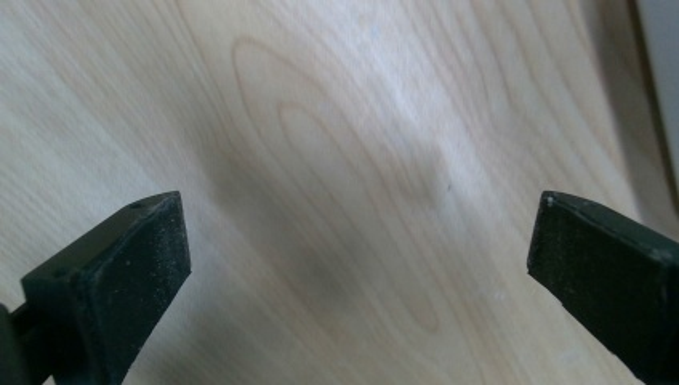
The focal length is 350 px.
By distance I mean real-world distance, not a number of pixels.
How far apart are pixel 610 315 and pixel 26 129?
151 mm

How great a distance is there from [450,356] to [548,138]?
9.2cm

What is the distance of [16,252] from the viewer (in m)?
0.107

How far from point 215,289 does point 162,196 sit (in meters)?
0.050

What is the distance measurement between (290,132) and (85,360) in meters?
0.074

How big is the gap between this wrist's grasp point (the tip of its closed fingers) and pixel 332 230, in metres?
0.014

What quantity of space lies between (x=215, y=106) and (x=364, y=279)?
0.076m

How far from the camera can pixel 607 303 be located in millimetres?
69

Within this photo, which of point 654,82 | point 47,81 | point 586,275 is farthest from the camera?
point 654,82

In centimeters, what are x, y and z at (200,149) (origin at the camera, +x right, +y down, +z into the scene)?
(-4.2, -1.3, 10.6)

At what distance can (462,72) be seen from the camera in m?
0.111

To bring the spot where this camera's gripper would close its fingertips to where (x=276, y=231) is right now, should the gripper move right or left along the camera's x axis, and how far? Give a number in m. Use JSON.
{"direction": "left", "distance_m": 0.030}

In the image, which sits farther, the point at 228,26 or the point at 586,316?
the point at 228,26

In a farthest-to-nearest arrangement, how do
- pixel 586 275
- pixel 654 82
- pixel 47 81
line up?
pixel 654 82 > pixel 47 81 > pixel 586 275

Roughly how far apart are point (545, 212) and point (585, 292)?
19 mm

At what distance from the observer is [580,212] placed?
0.242ft

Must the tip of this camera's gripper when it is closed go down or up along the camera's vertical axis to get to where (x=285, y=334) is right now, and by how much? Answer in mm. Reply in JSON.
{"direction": "down", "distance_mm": 45}

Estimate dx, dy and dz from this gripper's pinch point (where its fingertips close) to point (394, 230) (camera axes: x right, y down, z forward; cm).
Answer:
(1.1, 0.7, 1.0)

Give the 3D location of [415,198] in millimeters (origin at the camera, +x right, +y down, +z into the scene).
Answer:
(26, 2, 120)

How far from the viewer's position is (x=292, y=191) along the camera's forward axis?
11.3cm

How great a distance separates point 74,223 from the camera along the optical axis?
10.7 centimetres

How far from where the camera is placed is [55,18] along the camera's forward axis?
92 millimetres

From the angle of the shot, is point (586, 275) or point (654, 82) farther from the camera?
point (654, 82)

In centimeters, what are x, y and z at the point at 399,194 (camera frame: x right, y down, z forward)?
(2.1, 0.1, 11.9)

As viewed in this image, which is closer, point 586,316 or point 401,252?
point 586,316

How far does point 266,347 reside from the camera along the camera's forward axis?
0.127 meters

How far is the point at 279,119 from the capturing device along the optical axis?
0.107 metres
